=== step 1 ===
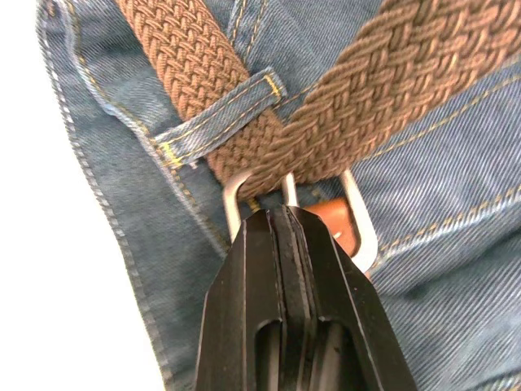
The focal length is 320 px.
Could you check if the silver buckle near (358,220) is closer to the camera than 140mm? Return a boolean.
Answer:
true
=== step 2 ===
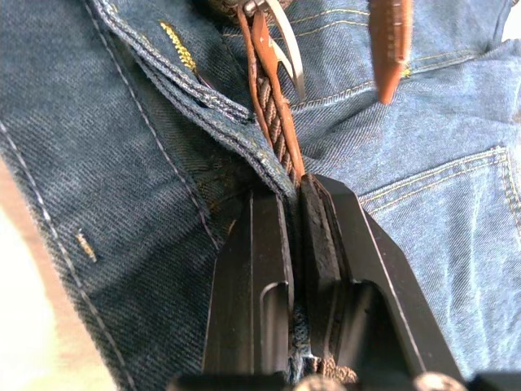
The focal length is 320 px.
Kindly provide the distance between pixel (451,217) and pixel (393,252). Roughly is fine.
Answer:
about 138mm
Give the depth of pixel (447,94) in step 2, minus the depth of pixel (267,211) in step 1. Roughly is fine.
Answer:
112mm
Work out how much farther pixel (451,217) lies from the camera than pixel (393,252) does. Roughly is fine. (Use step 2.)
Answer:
about 113mm
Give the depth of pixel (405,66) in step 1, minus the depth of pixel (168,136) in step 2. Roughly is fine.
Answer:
-31mm
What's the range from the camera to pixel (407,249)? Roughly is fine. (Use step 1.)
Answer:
about 93mm
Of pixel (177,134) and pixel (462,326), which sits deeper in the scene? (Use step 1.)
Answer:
pixel (177,134)
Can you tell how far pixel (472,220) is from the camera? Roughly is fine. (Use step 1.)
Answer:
about 93mm
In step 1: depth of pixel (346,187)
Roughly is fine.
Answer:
about 95mm
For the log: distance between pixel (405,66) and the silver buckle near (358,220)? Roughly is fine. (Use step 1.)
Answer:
about 42mm
